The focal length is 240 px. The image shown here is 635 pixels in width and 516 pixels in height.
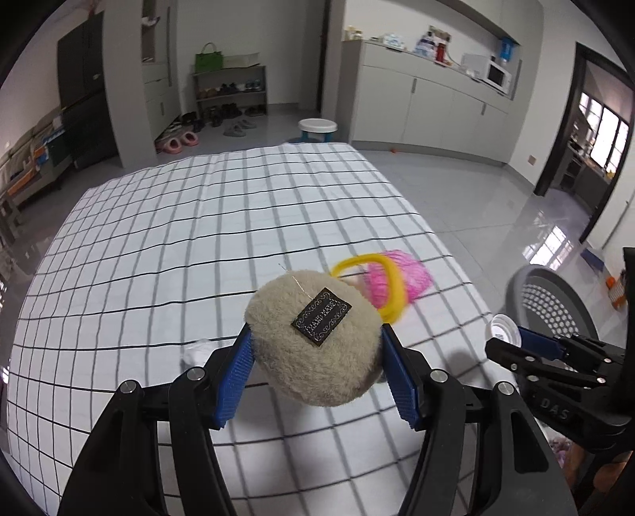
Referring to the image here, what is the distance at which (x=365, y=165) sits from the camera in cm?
45.1

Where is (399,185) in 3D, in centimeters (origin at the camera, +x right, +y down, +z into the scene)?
(48.0, -47.4, 132.2)

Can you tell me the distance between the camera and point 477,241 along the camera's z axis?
40.82 inches

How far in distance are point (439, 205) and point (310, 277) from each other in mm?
1338

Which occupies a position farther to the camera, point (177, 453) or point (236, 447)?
point (236, 447)

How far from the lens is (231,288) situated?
23.6 centimetres

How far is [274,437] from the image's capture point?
0.148m

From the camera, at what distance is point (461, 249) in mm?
982

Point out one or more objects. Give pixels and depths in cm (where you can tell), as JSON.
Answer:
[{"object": "beige fluffy round pouch", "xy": [278, 353], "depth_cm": 10.2}, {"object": "checked tablecloth", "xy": [159, 246], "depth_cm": 26.8}, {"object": "grey perforated bin", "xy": [532, 274]}, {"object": "small white scrap", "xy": [197, 351], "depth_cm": 16.4}]

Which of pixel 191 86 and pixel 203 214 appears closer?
pixel 203 214

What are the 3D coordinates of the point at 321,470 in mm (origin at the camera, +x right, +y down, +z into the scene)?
(3, 150, 132)

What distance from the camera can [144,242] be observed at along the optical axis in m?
0.272

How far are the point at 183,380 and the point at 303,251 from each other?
0.222 meters

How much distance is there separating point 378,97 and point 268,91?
5.455 ft

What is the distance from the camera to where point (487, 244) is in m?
1.025

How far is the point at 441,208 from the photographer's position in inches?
47.24

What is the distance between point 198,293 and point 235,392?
0.177 meters
